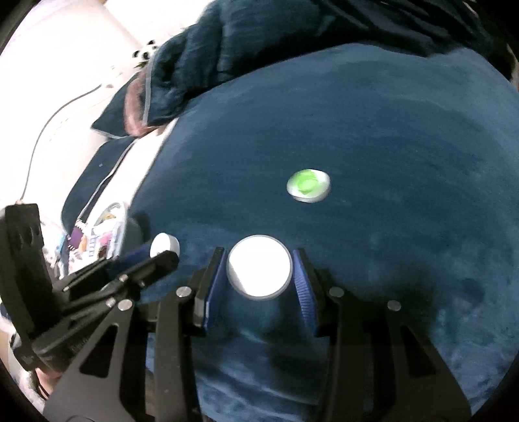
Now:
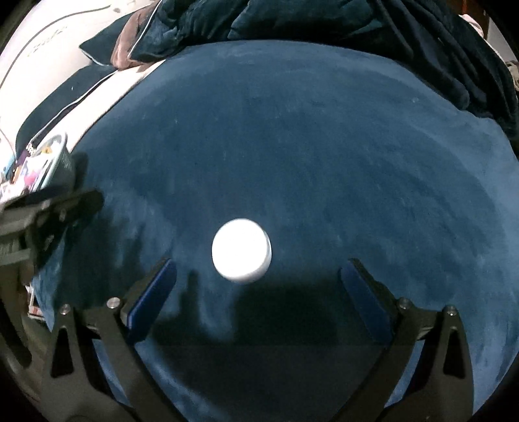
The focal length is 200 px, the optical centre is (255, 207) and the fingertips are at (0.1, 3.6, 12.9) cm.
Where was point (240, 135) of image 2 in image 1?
[263, 160]
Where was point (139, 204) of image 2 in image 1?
[205, 230]
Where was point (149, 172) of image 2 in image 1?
[204, 208]
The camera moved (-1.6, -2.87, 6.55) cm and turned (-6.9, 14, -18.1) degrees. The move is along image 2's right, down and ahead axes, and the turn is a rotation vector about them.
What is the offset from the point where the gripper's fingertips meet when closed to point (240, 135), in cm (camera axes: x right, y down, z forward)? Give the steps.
Match in image 1: (263, 160)
Lens distortion: small
With the camera's turn undone = (263, 160) rotated by (6.9, -14, 18.1) degrees = (233, 131)
Parallax in x = 233 − 240 = -7 px, too small to triangulate
Estimated depth ≈ 20.9 cm
Right of the camera ≈ -1.7 cm
Down from the camera ≈ -7.8 cm
From the fingertips = (right, down, depth) − fingertips = (-1.7, -7.8, 20.9) − (0.1, 3.6, 12.9) = (-1.8, -11.4, 8.0) cm
Is that point where the fingertips would close? no
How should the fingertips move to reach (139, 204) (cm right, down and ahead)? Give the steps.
Match in image 1: (205, 230)
Lens distortion: large, but it mostly cancels out here
With the camera's turn undone = (205, 230) rotated by (6.9, -14, 18.1) degrees = (148, 181)
Parallax in y = 181 − 204 = -23 px
Pixels from centre = 181 − 207 = -26 px
Depth = (focal length × move down − pixels from centre × move ahead) / parallax = (200 × (-2.87) − (-26) × 6.55) / (-23) = (-574 − (-170.3)) / (-23) = -403.7 / (-23) = 17.6 cm
Right of the camera ≈ -11.6 cm
Down from the camera ≈ -0.2 cm
From the fingertips = (right, down, depth) − fingertips = (-11.6, -0.2, 17.6) − (0.1, 3.6, 12.9) = (-11.7, -3.8, 4.7) cm
Is that point where the fingertips would close? no
